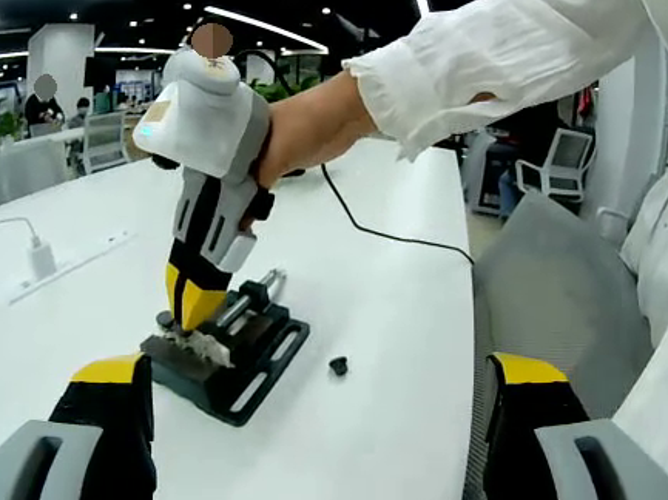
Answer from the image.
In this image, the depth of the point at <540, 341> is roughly 0.29 m.
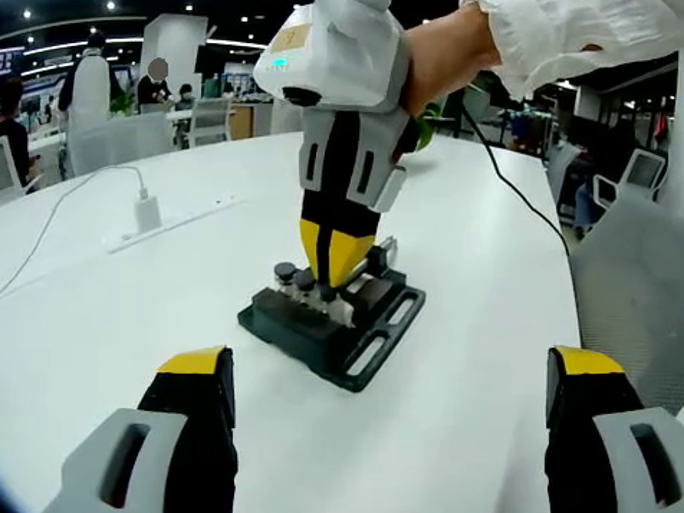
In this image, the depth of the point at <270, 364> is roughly 0.24 m.
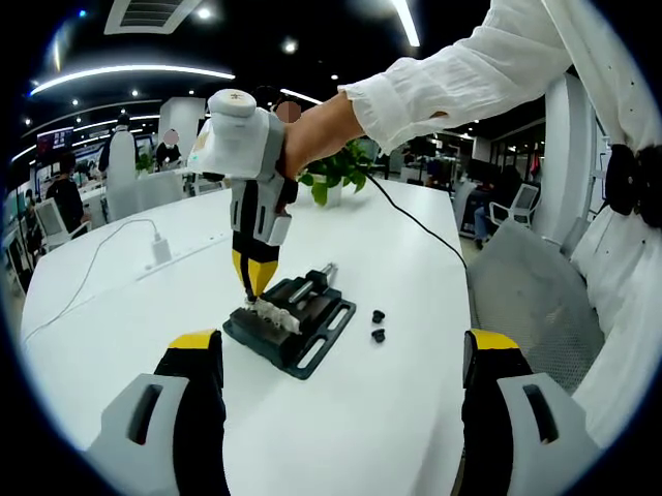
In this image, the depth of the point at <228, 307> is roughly 0.29 m.
